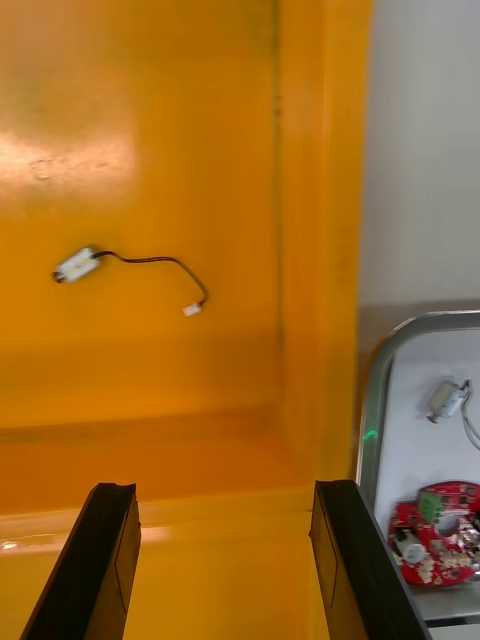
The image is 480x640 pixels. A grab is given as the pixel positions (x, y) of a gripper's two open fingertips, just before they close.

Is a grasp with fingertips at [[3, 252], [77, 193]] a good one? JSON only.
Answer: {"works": false, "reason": "misses"}

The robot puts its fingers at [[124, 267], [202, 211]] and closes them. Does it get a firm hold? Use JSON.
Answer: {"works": false, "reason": "misses"}

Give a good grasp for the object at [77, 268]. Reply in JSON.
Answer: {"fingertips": [[57, 240], [98, 289]]}

